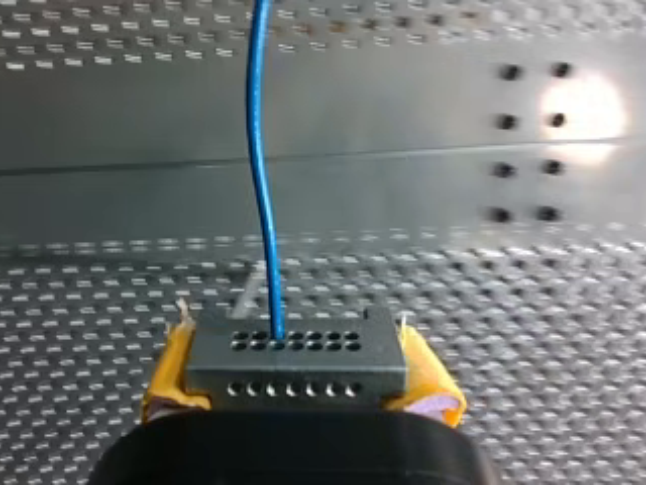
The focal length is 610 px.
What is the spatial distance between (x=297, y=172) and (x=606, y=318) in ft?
0.768

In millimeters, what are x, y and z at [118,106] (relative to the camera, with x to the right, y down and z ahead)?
(-136, -90, 399)

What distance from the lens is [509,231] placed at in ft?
1.358

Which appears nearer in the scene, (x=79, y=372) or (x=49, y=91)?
(x=49, y=91)

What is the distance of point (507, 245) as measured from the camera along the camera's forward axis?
0.416 meters

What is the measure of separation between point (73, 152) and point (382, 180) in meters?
0.209

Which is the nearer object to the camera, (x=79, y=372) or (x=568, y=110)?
(x=568, y=110)

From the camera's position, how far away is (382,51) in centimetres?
38.9

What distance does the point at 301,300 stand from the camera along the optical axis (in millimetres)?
427

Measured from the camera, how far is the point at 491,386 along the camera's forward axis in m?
0.441

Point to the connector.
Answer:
(295, 358)

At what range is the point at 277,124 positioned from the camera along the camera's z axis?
0.400 m

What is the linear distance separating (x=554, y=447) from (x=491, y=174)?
0.677ft

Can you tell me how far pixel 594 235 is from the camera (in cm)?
41.4

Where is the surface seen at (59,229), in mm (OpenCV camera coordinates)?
(-185, -9, 418)

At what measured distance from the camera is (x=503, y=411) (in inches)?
17.48

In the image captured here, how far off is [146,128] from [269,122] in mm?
83

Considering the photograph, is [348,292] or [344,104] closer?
[344,104]
